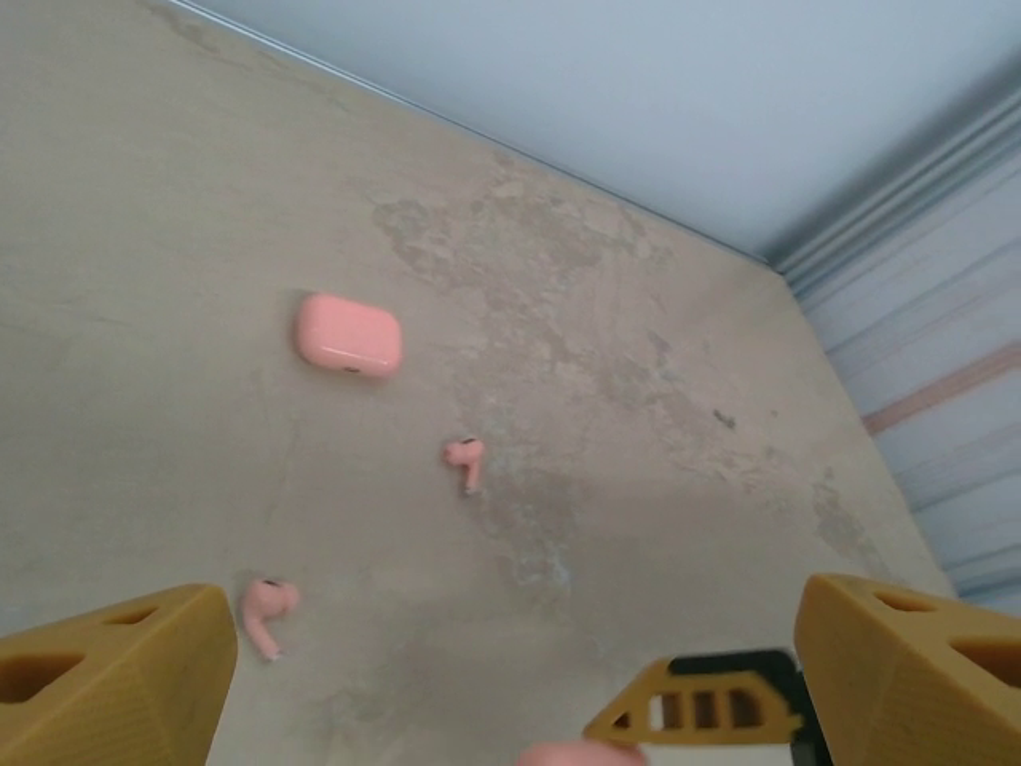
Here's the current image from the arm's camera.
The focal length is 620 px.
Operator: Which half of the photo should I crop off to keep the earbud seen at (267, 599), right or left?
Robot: right
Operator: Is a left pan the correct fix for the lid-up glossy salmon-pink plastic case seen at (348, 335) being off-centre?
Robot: yes
